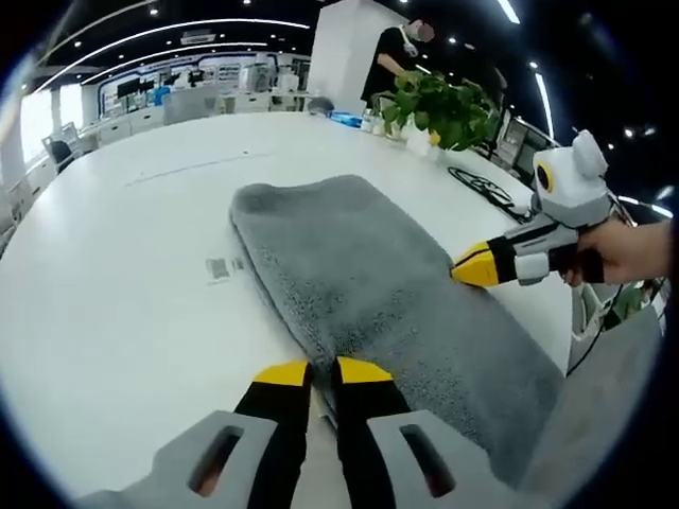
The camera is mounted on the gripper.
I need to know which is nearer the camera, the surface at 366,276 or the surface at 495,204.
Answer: The surface at 366,276.
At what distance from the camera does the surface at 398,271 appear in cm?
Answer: 17.3 centimeters.
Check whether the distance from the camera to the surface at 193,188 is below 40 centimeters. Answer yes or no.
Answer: Yes.
